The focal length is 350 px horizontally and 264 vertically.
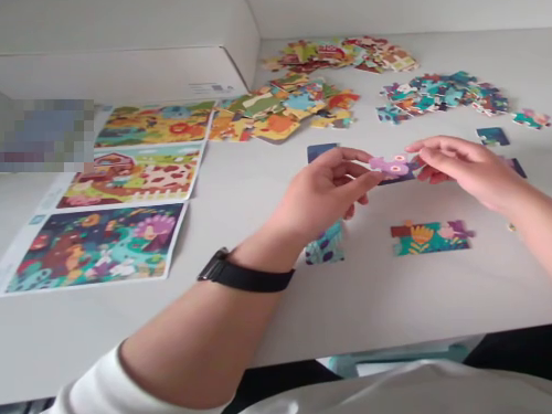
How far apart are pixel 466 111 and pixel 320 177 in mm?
314

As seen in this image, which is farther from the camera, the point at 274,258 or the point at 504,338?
the point at 504,338

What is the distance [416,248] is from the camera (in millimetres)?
406

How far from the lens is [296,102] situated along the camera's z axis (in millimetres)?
557

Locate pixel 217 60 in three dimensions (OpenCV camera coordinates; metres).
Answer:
(-0.099, -0.316, 0.586)

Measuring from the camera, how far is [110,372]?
35.9 centimetres

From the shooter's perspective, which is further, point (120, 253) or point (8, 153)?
point (8, 153)

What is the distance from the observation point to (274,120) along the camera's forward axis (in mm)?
561

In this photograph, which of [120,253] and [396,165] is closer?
[396,165]

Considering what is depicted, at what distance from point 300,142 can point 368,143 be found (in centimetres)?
10.3

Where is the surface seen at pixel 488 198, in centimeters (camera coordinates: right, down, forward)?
(21.7, -0.4, 32.7)

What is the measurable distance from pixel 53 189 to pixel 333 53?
50.2 cm

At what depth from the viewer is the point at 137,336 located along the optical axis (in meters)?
0.372

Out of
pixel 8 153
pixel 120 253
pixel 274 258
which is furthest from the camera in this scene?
pixel 8 153

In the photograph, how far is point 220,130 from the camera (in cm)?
57.9

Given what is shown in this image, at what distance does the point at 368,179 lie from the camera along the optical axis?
1.213 ft

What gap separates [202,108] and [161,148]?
0.108 metres

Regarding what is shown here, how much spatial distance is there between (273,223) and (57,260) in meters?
0.297

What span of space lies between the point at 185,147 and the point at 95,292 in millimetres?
252

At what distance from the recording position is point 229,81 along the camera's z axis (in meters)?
0.592

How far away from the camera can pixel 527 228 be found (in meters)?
0.308

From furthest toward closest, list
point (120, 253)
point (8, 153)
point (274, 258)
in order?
point (8, 153) → point (120, 253) → point (274, 258)

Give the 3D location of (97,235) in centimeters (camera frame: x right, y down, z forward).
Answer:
(-19.9, 3.5, 53.8)
